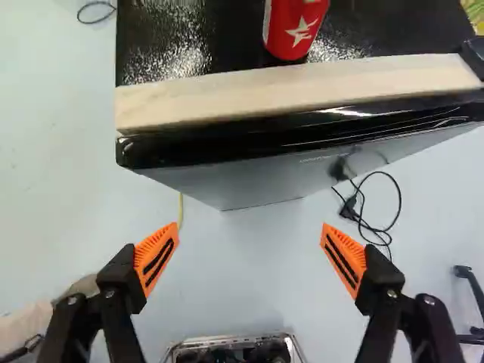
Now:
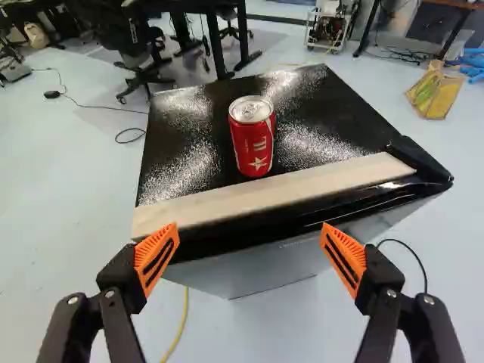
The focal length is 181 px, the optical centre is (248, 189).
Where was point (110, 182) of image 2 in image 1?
[80, 77]
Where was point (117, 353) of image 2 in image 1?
on the gripper
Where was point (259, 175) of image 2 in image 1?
[291, 56]
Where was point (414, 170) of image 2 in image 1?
[482, 84]
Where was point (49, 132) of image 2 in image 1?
out of view
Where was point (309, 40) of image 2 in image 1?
out of view
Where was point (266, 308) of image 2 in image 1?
[255, 220]
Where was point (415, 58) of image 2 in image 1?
out of view
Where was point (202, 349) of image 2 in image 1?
[197, 247]
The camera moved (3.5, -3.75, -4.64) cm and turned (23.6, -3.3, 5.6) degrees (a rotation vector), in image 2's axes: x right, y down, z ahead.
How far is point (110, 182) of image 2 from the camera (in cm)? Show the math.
In image 1: (80, 77)
Lens distortion: too large to triangulate
Depth by eye ≈ 130.8 cm
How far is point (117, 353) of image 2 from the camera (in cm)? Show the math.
In image 1: it moves with the camera, so can't triangulate
Depth by eye ≈ 7.7 cm
